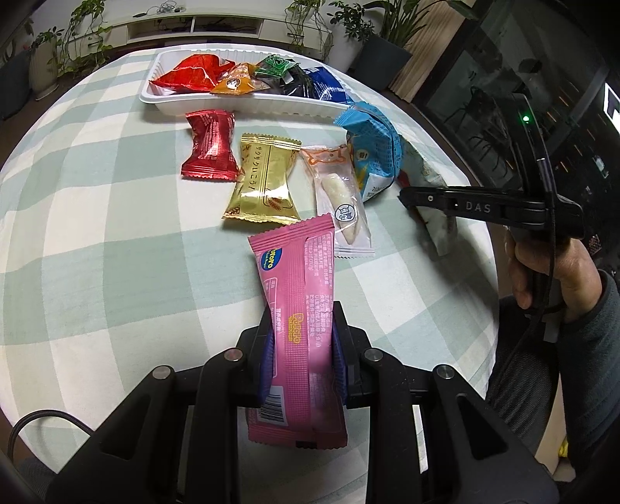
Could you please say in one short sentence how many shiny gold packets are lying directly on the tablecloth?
There is one shiny gold packet on the tablecloth.
I need the actual distance from the gold packet @ (264,178) to the pink snack packet @ (298,279), not the on-screen one. Measure in millimetres.
About 99 mm.
The white packet @ (438,229) is how far from the camera? Measure in millimetres.
About 218 mm.
What is the distance between the spot at pixel (192,111) and the white packet @ (438,229), measured point to point? Measure in millimetres.
About 288 mm.
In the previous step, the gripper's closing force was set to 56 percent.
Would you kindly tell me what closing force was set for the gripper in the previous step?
56 percent
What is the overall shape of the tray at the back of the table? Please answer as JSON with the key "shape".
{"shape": "rectangular"}
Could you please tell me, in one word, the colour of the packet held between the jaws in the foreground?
Pink
The red packet @ (211,145) — depth? Measure in millimetres.
About 176 mm.
